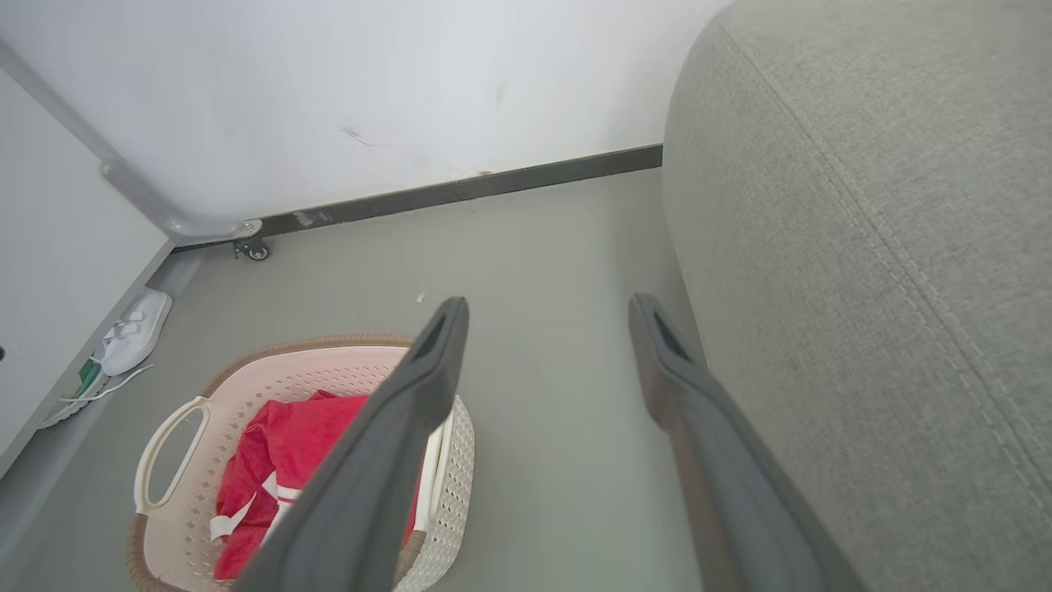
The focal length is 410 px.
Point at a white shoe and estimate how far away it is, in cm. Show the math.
Position in the image: (129, 342)
Edge pixels: (104, 373), (168, 295)
Span in pixels = √((168 − 104)² + (373 − 295)²) = 101 px
Physical span ≈ 16.7 cm
Distance = focal length × physical span / span in pixels = 410 × 16.7 / 101 = 67.8 cm
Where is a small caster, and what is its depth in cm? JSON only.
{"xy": [253, 247], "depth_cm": 77.0}
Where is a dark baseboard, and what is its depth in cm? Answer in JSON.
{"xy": [637, 159], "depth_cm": 70.0}
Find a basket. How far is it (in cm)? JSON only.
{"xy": [341, 364], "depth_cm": 44.1}
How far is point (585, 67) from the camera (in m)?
0.577
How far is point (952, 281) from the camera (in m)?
0.133
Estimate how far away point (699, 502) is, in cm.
6.5
